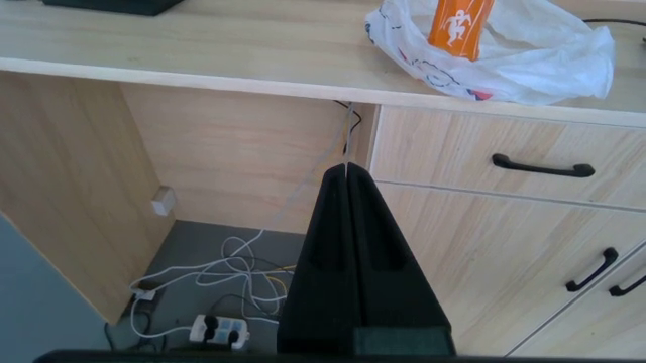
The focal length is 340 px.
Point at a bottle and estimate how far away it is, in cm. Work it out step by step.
Position in the image: (454, 33)
Edge pixels: (435, 17), (482, 30)
Size in pixels = √((482 − 435)² + (30 − 17)²) = 49 px
Actual size ≈ 5.6 cm
Distance from the camera = focal length × actual size / size in pixels = 340 × 5.6 / 49 = 38.9 cm
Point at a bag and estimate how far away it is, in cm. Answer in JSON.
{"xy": [543, 65], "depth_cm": 34.4}
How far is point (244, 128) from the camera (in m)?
1.062
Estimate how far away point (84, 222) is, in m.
0.954
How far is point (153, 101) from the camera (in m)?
1.027
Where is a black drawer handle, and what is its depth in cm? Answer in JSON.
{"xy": [581, 170], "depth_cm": 45.3}
